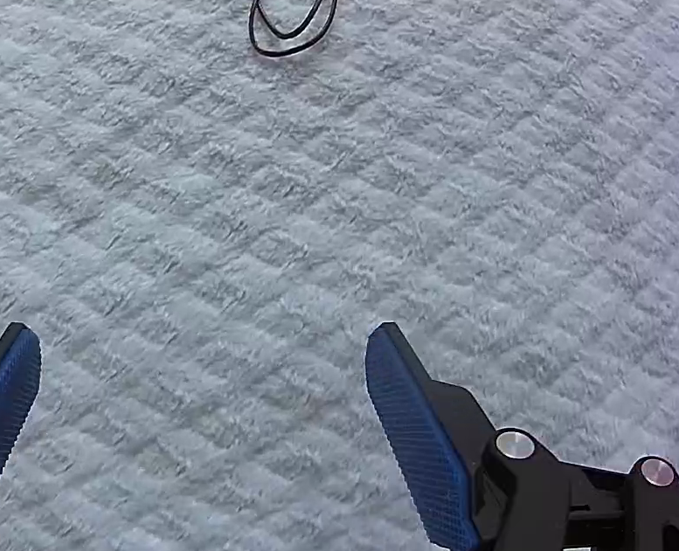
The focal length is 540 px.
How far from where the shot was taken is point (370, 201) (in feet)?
0.56

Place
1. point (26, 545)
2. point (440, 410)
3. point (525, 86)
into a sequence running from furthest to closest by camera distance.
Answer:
point (525, 86), point (26, 545), point (440, 410)

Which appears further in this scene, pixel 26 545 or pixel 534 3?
pixel 534 3

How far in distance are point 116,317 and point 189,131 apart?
2.62 inches

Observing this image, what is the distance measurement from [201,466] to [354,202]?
0.310ft

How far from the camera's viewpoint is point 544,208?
0.17 meters

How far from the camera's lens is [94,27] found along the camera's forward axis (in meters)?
0.17

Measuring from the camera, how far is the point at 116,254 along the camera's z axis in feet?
0.53

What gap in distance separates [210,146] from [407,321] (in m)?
0.09

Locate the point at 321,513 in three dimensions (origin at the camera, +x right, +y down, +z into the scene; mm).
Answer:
(-2, 73, 153)

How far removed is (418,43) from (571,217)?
82 millimetres

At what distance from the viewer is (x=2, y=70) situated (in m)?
0.17

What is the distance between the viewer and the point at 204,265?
0.535 feet

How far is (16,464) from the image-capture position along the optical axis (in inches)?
5.80

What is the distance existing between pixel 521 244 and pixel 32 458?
173 millimetres

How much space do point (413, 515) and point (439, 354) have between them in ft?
0.17

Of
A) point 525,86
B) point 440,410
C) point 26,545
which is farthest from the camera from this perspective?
point 525,86

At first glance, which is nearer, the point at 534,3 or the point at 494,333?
the point at 494,333

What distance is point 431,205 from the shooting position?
171 mm

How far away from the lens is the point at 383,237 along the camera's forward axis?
0.17m

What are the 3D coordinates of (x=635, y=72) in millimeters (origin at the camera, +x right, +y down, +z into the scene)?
(127, -75, 185)

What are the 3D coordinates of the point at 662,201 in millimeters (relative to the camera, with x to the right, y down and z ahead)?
(126, -23, 177)

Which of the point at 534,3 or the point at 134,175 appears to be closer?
the point at 134,175
